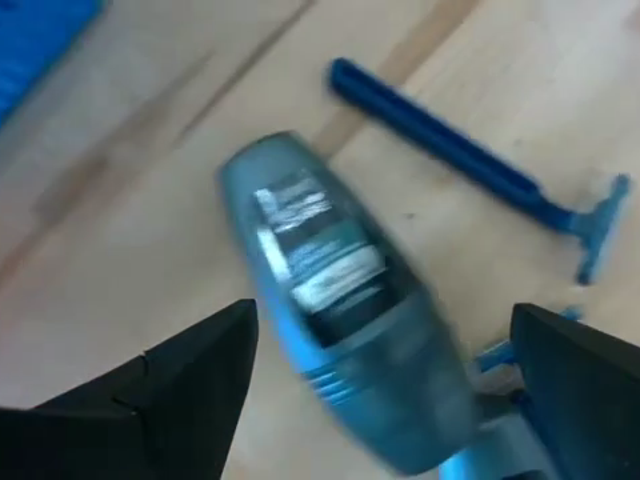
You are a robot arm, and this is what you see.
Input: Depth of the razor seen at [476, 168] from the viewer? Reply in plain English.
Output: I'd say 6.0 inches.
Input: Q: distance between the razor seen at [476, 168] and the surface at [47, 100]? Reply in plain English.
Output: My estimate is 6.1 inches.
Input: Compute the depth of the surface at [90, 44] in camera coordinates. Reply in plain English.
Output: Maybe 6.3 inches.
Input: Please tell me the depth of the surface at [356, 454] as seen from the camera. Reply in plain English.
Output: Depth: 6.1 inches.
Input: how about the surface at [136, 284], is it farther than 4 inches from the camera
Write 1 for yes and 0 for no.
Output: 1
